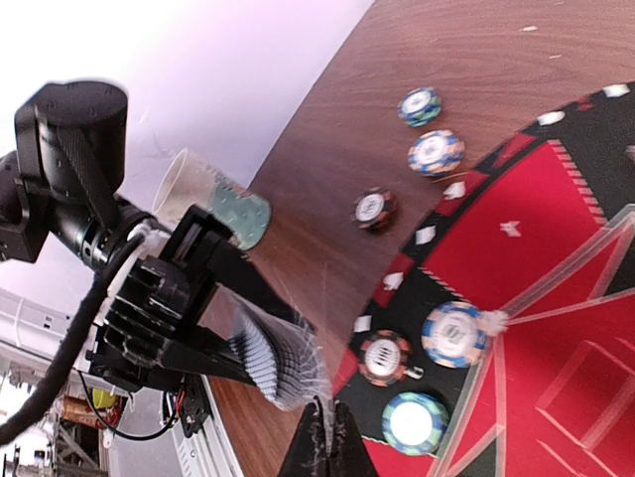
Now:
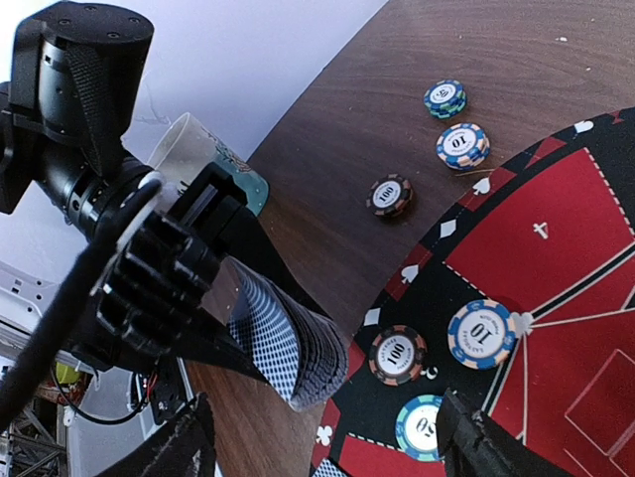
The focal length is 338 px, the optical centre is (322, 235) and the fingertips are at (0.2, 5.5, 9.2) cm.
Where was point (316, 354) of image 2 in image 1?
[290, 360]
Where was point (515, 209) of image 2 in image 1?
[486, 210]
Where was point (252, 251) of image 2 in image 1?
[233, 277]
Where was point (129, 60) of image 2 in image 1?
[109, 131]
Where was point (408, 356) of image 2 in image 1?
[395, 358]
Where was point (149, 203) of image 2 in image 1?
[133, 254]
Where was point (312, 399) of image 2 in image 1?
[295, 400]
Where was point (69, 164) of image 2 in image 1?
[78, 217]
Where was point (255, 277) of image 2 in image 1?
[238, 298]
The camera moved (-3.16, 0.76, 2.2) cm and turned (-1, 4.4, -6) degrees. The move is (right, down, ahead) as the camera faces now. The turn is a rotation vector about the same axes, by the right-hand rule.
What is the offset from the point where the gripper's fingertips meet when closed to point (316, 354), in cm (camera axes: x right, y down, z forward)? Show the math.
In image 1: (290, 360)
Lens distortion: small
Corrected for the turn = (290, 360) rotated by (1, -4.4, 6) degrees = (251, 349)
Parallax in x = 251 - 316 = -65 px
Pixels from centre = 251 - 322 = -71 px
Depth = (focal length * move right - pixels from centre * move ahead) / parallax = (338 * (-3.16) - (-71) * 2.2) / (-65) = (-1068.08 - (-156.2)) / (-65) = -911.88 / (-65) = 14.0 cm
Right of the camera ~ -0.3 cm
Down from the camera ~ 5.2 cm
From the fingertips = (right, down, depth) - fingertips = (-0.3, 5.2, 14.0) - (0.2, 5.5, 9.2) = (-0.5, -0.3, 4.8) cm
Would the fingertips close on that exact spot? no
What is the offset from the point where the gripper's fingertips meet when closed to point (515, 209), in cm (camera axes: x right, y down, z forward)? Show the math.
In image 1: (486, 210)
Lens distortion: too large to triangulate
Depth by eye ~ 20.1 cm
Right of the camera ~ 13.0 cm
Down from the camera ~ -1.8 cm
From the fingertips = (right, down, depth) - fingertips = (13.0, -1.8, 20.1) - (0.2, 5.5, 9.2) = (12.8, -7.3, 10.9) cm
Would the fingertips close on that exact spot? no
